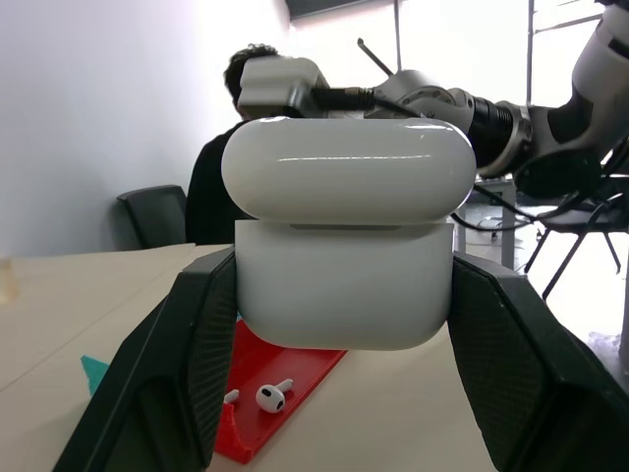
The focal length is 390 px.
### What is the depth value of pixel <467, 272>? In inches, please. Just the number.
3.3

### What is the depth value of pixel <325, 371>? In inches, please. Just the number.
11.9

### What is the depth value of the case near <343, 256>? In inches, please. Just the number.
3.4

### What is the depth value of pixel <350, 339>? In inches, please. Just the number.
3.5

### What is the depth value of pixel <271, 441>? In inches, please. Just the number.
9.5

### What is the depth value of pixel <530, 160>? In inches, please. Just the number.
13.7

